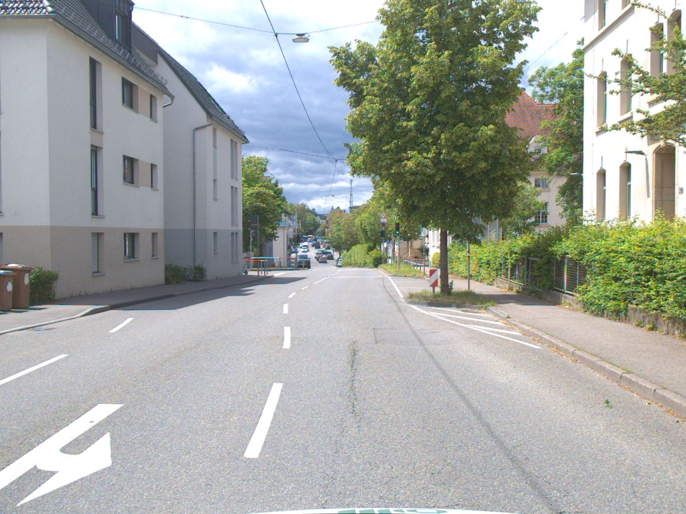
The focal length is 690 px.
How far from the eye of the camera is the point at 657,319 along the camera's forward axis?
1221 cm

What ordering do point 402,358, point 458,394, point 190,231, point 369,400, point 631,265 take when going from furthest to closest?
point 190,231 → point 631,265 → point 402,358 → point 458,394 → point 369,400

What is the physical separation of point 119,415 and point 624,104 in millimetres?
24008

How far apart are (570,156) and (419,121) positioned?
1146 inches

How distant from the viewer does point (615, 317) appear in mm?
14264

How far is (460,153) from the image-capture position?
769 inches

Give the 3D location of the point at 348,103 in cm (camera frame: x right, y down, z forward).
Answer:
(17, -472, 2235)

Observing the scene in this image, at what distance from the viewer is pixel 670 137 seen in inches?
379

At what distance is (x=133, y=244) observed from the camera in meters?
28.3

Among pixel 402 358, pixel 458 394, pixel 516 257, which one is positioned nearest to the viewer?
pixel 458 394

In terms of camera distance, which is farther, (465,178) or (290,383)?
(465,178)

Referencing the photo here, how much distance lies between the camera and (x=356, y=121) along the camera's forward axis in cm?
2047

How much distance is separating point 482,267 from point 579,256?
15.3 m

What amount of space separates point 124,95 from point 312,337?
59.7 ft

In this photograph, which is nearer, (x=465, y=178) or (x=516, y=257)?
(x=465, y=178)

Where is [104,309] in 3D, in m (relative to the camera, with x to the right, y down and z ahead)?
(-6.20, 1.30, 18.13)

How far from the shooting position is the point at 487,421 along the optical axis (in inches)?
252

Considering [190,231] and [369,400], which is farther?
[190,231]

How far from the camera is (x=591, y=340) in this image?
11.1m

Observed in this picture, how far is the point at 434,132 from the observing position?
20069 millimetres

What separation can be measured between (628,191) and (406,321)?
47.5 ft

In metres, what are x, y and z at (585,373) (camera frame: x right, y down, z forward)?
(3.15, 1.44, 8.93)

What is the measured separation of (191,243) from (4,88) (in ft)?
58.1
